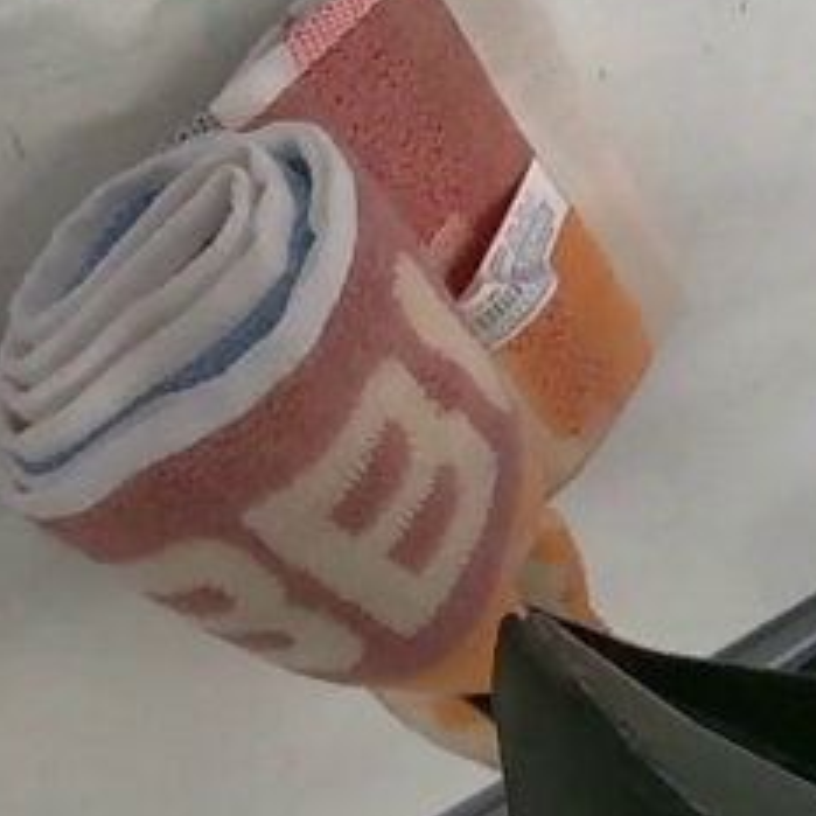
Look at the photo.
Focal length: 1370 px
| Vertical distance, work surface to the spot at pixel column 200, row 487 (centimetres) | 5.9 |
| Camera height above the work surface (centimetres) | 19.0 |
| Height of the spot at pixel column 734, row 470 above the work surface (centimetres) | 0.0 |
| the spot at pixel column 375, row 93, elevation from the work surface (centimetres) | 2.3 |
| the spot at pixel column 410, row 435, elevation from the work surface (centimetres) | 6.5 |
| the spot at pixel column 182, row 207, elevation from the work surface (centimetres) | 3.9 |
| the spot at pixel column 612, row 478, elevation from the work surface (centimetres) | 0.0 |
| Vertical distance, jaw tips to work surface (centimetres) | 9.0 |
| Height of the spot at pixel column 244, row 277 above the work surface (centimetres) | 5.5 |
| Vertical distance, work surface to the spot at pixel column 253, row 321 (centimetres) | 5.8 |
